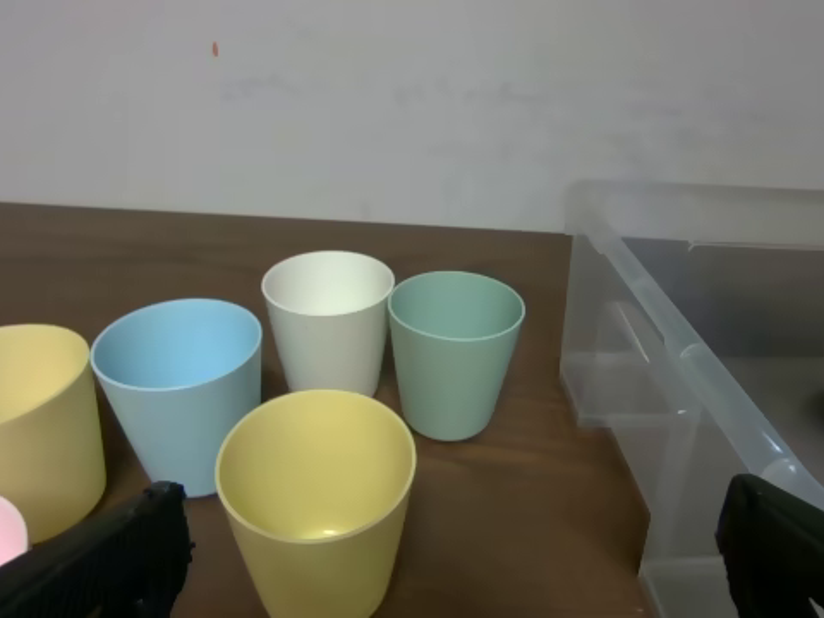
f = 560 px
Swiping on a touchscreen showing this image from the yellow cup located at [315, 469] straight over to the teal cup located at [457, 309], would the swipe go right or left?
right

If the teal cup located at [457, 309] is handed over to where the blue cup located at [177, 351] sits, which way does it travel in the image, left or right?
left

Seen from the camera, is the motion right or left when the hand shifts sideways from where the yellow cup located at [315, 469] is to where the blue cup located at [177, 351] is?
left

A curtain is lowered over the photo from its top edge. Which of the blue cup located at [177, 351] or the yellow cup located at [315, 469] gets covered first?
the blue cup

